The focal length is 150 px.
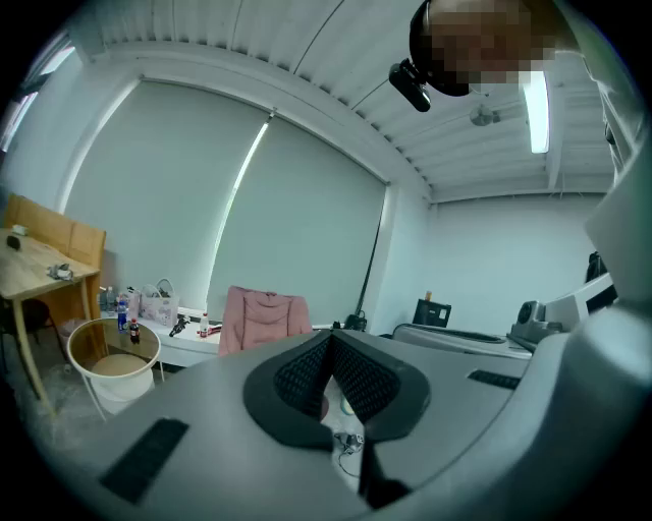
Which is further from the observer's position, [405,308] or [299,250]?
[405,308]

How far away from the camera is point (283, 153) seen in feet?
4.42

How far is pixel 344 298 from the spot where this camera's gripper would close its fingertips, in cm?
179.0

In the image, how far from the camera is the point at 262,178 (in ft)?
4.17

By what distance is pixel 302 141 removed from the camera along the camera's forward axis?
143.1 centimetres

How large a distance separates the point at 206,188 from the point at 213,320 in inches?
44.68

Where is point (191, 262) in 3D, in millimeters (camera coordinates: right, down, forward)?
(-1139, 44, 1059)

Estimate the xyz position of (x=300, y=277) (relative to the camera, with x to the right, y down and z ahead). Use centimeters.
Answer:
(-26.0, 20.4, 151.4)

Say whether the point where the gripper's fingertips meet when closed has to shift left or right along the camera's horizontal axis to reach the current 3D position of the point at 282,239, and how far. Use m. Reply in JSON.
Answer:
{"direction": "left", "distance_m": 0.414}

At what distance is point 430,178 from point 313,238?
2.21 m

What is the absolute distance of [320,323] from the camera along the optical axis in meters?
1.67

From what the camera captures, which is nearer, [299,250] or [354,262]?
[299,250]

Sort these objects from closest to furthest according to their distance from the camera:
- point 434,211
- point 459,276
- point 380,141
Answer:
point 380,141 < point 459,276 < point 434,211

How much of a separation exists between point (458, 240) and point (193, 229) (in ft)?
11.14

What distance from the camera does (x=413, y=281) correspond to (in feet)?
7.34

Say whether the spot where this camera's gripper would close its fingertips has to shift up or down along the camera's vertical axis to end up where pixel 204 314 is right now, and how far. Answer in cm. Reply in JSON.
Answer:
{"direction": "down", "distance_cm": 38.8}

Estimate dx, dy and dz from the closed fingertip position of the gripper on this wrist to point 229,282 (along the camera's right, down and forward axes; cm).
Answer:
(-83.0, 16.5, 107.5)

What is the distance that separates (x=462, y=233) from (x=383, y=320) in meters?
1.88

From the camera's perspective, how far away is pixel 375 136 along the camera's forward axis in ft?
5.13

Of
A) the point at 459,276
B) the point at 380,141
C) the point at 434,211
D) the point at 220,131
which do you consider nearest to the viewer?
the point at 220,131

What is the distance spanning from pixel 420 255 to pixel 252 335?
8.336 ft

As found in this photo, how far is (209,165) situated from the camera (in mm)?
1043

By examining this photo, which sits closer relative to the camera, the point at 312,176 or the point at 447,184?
the point at 312,176

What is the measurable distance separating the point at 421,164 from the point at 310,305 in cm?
247.8

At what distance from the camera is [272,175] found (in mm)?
1314

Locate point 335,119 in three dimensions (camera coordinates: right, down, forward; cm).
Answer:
(10.2, -148.9, 134.3)

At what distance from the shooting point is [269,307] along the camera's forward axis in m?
1.13
